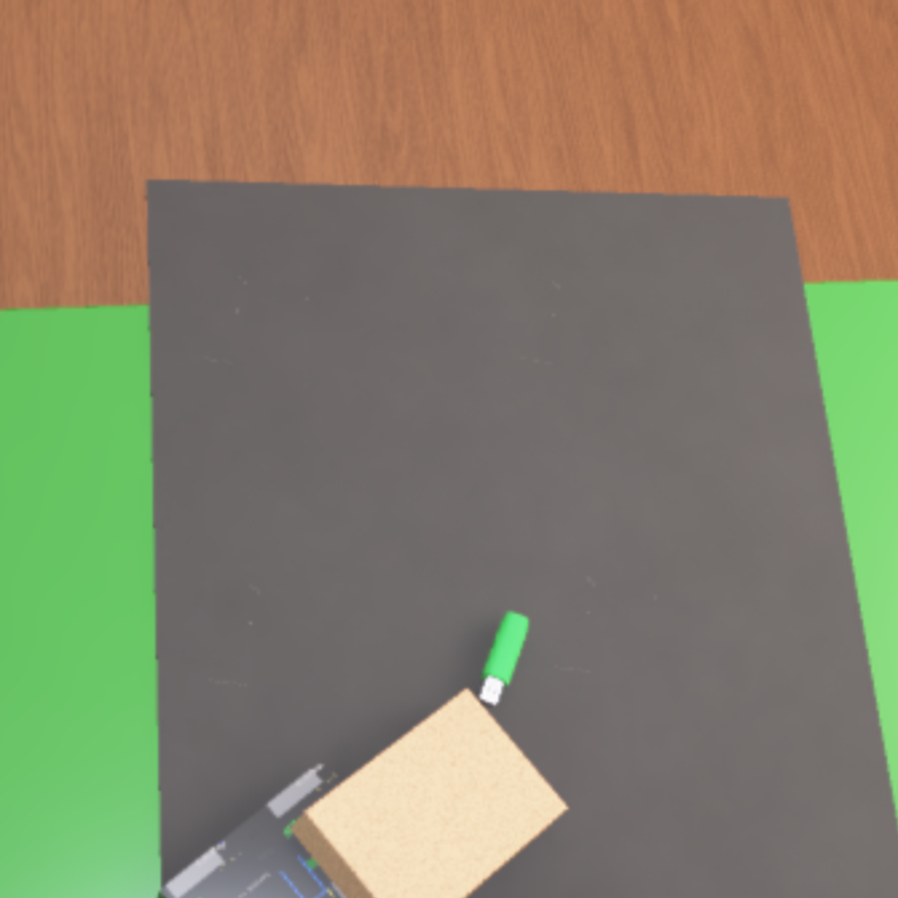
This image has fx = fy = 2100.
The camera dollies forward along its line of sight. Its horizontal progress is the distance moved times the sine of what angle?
26 deg
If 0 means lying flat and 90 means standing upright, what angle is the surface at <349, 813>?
16 deg
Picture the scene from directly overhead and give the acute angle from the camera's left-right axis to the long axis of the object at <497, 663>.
71 deg
